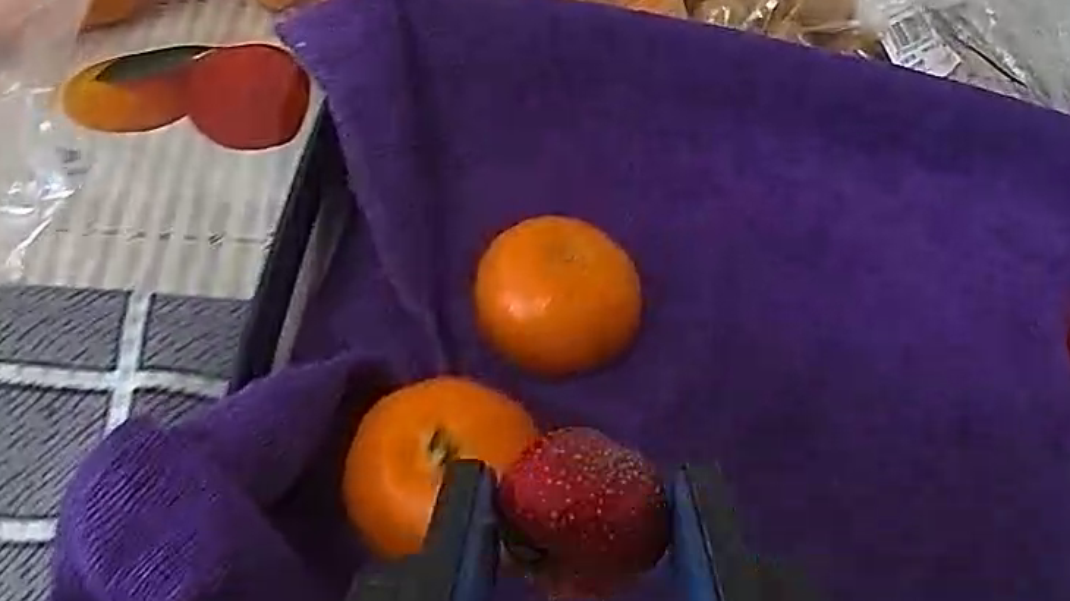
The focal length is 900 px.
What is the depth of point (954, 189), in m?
0.300
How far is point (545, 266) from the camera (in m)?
0.208
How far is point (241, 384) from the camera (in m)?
0.170
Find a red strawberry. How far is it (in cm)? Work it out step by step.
Pixel: (582, 510)
Opposite edges: (521, 452), (649, 569)
Size in the image = √((649 - 521)² + (569 - 452)²) = 173 px
True size ≈ 2.4 cm
Distance = focal length × true size / size in the image = 900 × 2.4 / 173 = 12.5 cm
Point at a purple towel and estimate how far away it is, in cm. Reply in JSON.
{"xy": [861, 210], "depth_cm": 28.7}
